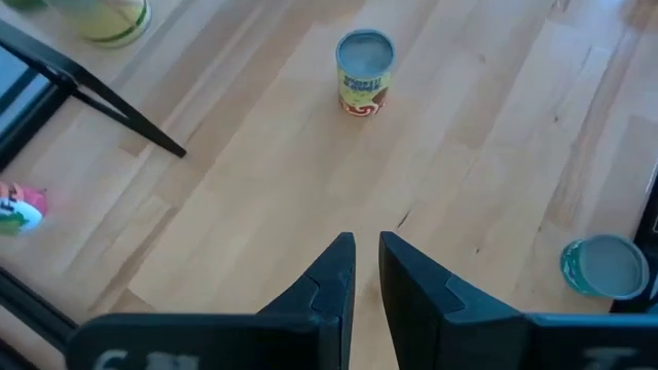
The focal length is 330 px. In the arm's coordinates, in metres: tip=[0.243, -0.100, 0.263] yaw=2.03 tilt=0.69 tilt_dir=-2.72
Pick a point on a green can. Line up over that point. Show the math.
Green can: at (604, 266)
Spot straight below the gripper: (334, 287)
Gap right in the image ≈ 0.272 m
Gap up in the image ≈ 0.017 m
Image right, in the arm's axes = (cos(yaw), sin(yaw)) = (cos(2.03), sin(2.03)) = (-0.443, 0.896)
Image up, in the arm's axes = (-sin(yaw), cos(yaw)) = (-0.896, -0.443)
Move = gap right × image right + gap up × image up = 0.272 × (-0.443, 0.896) + 0.017 × (-0.896, -0.443) = (-0.136, 0.236) m
Target = tip + move = (0.243, -0.100) + (-0.136, 0.236) = (0.107, 0.136) m
Length of the move = √((-0.136)² + 0.236²) = 0.272 m
Lined up to begin with (within 0.02 m)? 0.272 ≥ 0.02, so no
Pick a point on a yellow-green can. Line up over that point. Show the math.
Yellow-green can: at (364, 50)
Spot straight below the gripper: (334, 287)
Gap right in the image ≈ 0.031 m
Gap up in the image ≈ 0.245 m
Image right, in the arm's axes = (cos(yaw), sin(yaw)) = (cos(2.03), sin(2.03)) = (-0.443, 0.896)
Image up, in the arm's axes = (-sin(yaw), cos(yaw)) = (-0.896, -0.443)
Move = gap right × image right + gap up × image up = 0.031 × (-0.443, 0.896) + 0.245 × (-0.896, -0.443) = (-0.233, -0.081) m
Target = tip + move = (0.243, -0.100) + (-0.233, -0.081) = (0.010, -0.181) m
Length of the move = √((-0.233)² + (-0.081)²) = 0.247 m
Lined up to begin with (within 0.02 m)? 0.247 ≥ 0.02, so no
